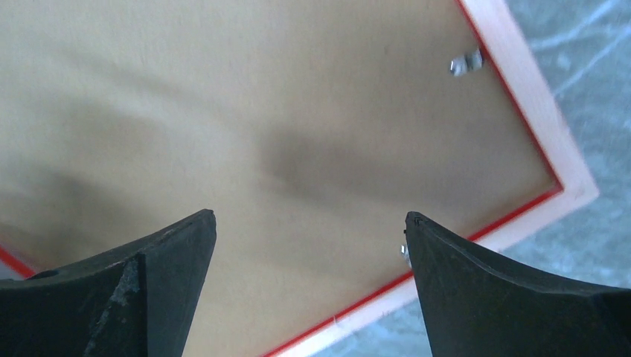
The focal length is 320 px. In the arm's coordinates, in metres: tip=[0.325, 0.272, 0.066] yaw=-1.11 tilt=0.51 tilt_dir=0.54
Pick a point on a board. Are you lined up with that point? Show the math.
Board: at (298, 134)
Where the gripper would land: (316, 175)
Offset right in the picture ≈ -0.010 m
Offset up in the picture ≈ 0.026 m
Picture right, in the arm's axes = (cos(yaw), sin(yaw)) = (cos(-1.11), sin(-1.11)) = (0.445, -0.896)
Picture up, in the arm's axes = (-sin(yaw), cos(yaw)) = (0.896, 0.445)
Move = offset right * picture right + offset up * picture up = -0.010 * (0.445, -0.896) + 0.026 * (0.896, 0.445) = (0.019, 0.021) m
Goal = tip + move = (0.325, 0.272) + (0.019, 0.021) = (0.344, 0.293) m
Length of the move = sqrt(0.019^2 + 0.021^2) = 0.028 m
Lined up (within 0.02 m)? 0.028 >= 0.02, so no
